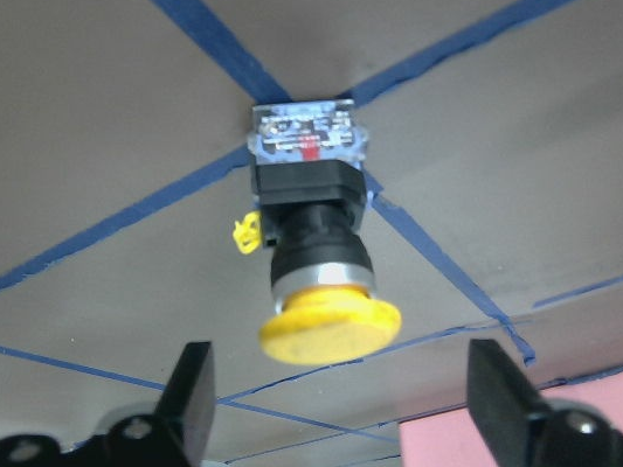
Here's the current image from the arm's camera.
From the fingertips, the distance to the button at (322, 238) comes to 3.9 centimetres.
